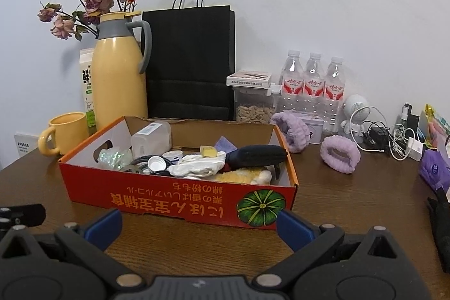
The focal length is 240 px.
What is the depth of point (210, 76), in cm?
57.7
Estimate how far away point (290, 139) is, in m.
0.49
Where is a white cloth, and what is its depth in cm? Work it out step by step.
Location: (191, 165)
Opposite edges: (167, 169), (224, 162)
Span in the image = √((224 - 167)² + (169 - 162)²) = 57 px
Physical span ≈ 7.7 cm
Depth = focal length × physical span / span in the image = 240 × 7.7 / 57 = 32.4 cm
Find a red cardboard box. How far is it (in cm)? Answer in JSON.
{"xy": [195, 201], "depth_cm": 28.4}
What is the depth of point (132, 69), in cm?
50.2
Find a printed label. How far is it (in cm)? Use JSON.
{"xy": [292, 85], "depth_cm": 58.5}
